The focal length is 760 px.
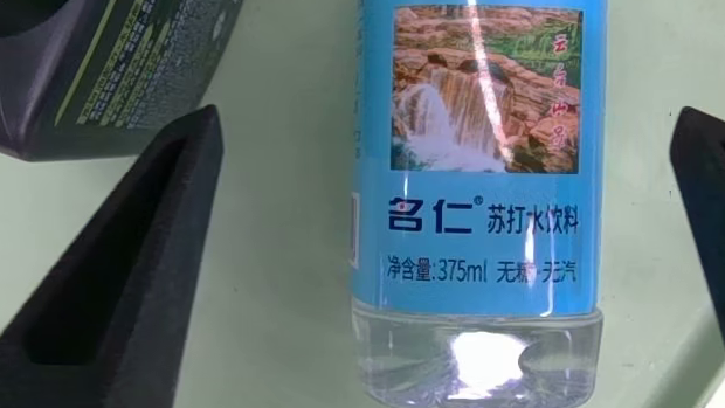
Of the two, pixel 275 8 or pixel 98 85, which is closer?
pixel 98 85

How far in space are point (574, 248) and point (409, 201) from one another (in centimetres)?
3.7

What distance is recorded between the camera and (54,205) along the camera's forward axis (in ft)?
0.72

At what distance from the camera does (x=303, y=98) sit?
217 mm

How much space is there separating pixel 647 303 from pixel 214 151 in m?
0.15

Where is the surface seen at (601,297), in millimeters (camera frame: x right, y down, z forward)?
(70, 27, 221)

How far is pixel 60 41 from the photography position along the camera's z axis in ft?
0.37

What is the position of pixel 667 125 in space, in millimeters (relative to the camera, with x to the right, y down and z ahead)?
(88, -23, 217)

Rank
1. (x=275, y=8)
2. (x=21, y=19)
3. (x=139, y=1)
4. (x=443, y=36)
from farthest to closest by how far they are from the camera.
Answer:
(x=275, y=8), (x=443, y=36), (x=139, y=1), (x=21, y=19)

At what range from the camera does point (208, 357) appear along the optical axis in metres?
0.22

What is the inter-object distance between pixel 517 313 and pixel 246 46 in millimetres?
109

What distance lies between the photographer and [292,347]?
0.22 m

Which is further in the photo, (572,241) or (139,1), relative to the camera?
(572,241)

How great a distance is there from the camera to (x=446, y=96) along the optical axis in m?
0.16

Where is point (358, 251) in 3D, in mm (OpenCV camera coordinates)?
(-1, 11, 173)

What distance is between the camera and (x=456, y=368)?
0.16 metres

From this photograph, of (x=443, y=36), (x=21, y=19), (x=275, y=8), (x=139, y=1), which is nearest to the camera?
(x=21, y=19)

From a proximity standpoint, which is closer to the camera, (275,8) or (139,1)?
(139,1)

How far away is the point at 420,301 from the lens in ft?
0.53

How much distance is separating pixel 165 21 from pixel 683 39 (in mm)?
148

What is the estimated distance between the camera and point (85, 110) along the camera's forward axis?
13.0 cm

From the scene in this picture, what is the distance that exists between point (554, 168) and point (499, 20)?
33mm
